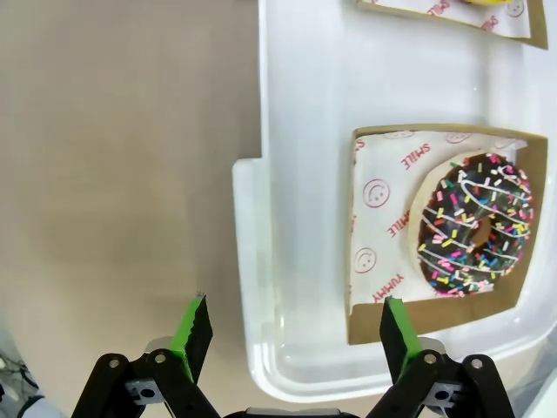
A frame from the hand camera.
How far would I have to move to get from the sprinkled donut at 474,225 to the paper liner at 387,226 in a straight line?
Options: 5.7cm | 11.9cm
5.7cm
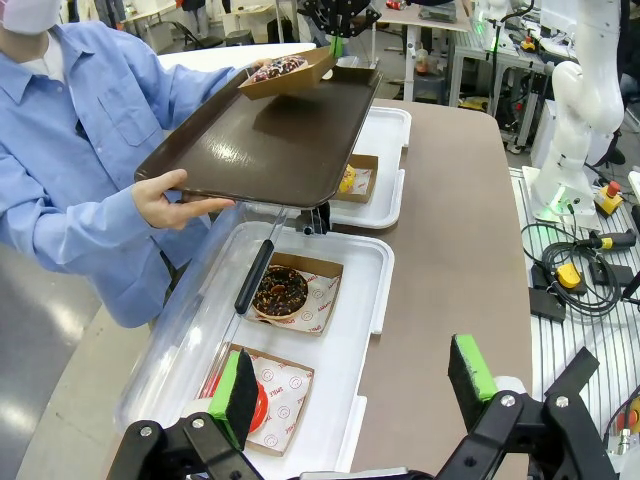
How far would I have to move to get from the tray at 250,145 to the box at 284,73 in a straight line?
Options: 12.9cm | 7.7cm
12.9cm
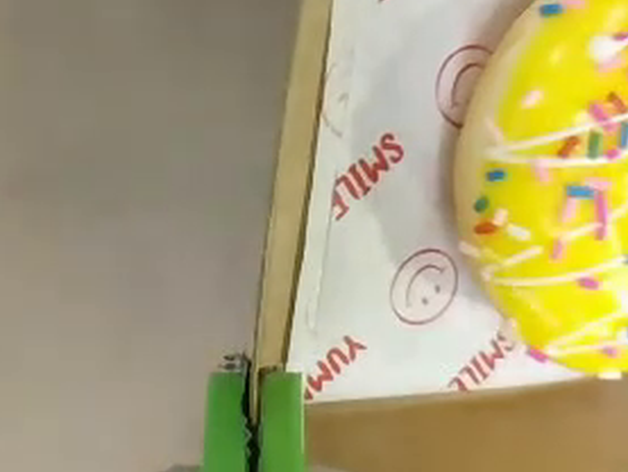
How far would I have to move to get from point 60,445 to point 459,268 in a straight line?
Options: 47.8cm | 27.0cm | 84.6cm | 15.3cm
47.8cm
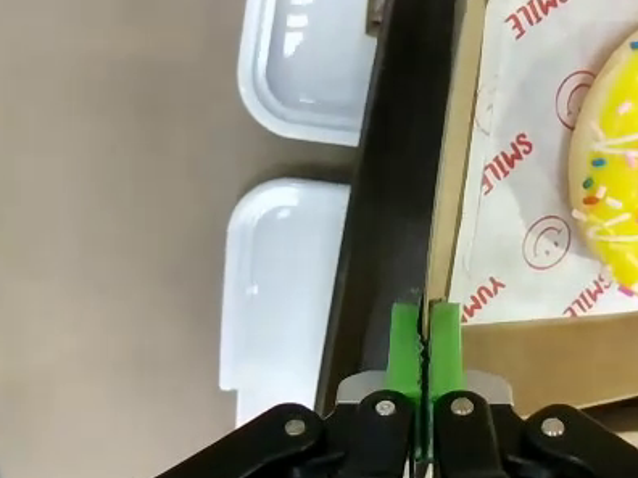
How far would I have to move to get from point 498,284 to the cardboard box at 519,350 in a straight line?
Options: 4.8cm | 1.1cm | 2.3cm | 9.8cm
2.3cm
